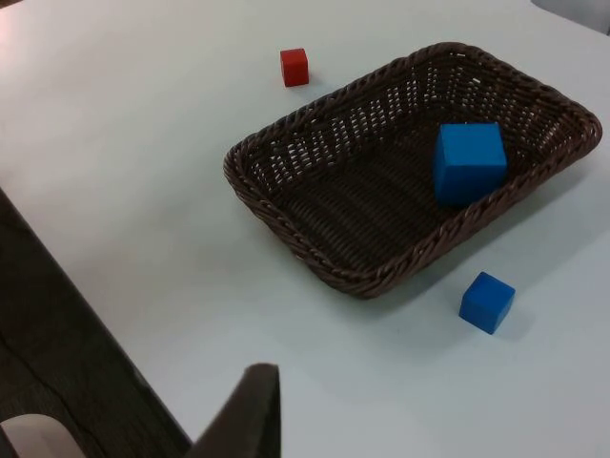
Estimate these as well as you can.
The small blue block located at 485,302 is approximately 35 mm in width.
The span of the small red block located at 294,66 from edge to edge is 31 mm.
The small blue block located at 485,302 has a depth from the camera of 435 mm.
The depth of the small red block located at 294,66 is 662 mm.
Measured in 3D, the distance from the large blue block located at 468,160 to the small red block located at 294,66 is 266 mm.
The large blue block located at 468,160 appears at a camera distance of 485 mm.
The distance between the lens and the brown wicker basket is 438 mm.
